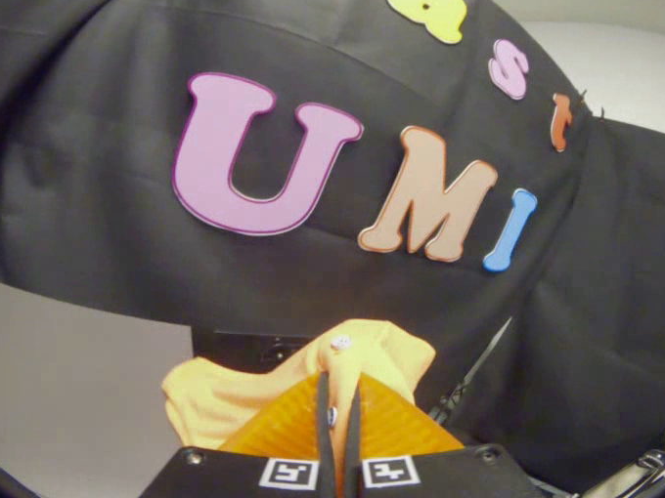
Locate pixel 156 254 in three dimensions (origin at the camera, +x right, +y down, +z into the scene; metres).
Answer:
(-0.305, 0.011, 0.498)

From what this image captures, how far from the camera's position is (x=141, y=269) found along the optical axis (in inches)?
19.41

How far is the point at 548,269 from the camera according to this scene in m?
1.020

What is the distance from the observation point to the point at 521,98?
2.308ft

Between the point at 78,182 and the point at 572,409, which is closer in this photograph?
the point at 78,182

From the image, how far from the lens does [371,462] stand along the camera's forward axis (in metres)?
0.068

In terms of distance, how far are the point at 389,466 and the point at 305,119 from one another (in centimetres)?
54.9

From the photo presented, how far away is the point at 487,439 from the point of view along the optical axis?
3.464ft

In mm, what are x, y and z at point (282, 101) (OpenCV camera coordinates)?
(-87, -285, 482)

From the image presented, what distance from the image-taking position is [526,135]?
2.456 feet

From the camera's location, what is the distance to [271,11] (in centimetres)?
39.7

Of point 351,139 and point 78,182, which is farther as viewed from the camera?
point 351,139

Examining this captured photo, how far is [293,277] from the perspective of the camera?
61.7 cm

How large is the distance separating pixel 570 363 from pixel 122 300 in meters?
1.357

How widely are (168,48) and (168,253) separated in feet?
1.330

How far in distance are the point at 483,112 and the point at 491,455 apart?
81.4 centimetres

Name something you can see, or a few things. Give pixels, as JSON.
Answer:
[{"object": "yellow garment", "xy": [260, 394]}, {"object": "small white button", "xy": [341, 342]}]
